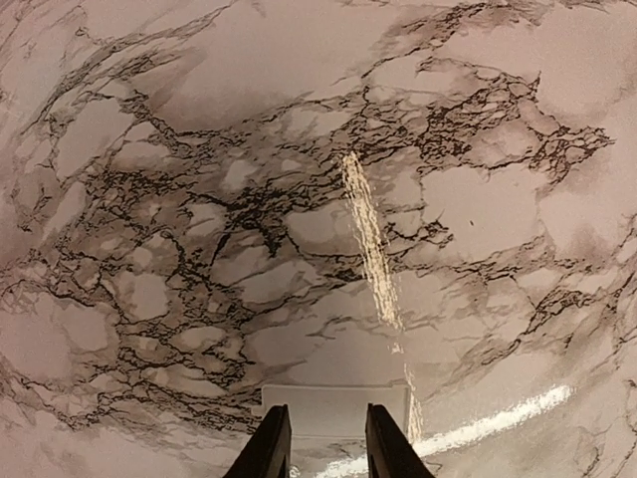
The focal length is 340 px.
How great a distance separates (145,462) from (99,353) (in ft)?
0.199

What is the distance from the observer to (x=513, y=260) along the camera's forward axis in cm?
13.2

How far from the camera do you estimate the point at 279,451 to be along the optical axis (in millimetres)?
73

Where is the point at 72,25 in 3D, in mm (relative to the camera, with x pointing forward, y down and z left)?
(159, -160, 183)

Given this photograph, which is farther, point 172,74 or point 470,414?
point 172,74

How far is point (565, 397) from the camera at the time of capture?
124 mm

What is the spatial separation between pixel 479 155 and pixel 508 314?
71mm

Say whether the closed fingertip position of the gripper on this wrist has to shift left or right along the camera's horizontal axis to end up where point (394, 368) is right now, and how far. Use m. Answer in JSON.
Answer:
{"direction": "right", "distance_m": 0.028}

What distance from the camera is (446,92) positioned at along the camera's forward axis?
140 millimetres

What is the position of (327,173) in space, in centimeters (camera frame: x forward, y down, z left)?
(13.9, -3.0, -0.1)

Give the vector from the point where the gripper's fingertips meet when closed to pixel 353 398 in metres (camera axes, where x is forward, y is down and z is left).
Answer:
(0.036, 0.010, -0.011)

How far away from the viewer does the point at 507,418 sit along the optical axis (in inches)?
4.91

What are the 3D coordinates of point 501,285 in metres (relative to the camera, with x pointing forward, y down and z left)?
(0.131, 0.017, -0.076)

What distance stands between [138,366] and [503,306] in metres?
0.167

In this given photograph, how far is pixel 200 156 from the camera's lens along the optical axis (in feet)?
0.466

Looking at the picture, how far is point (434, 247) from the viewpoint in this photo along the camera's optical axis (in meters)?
0.134

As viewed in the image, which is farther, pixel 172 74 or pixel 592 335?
pixel 172 74

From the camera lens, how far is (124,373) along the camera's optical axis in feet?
0.440

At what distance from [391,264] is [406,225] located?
1.7 centimetres

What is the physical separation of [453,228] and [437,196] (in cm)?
1.5

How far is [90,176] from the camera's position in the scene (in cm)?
14.5

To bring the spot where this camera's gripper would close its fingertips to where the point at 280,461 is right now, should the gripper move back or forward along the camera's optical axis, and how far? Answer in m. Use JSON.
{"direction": "back", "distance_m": 0.019}

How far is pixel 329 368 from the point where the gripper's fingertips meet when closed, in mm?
38

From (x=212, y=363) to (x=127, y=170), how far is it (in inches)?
3.97
